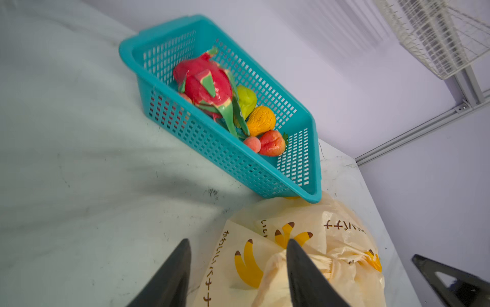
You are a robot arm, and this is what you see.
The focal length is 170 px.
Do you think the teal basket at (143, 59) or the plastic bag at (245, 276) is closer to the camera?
The plastic bag
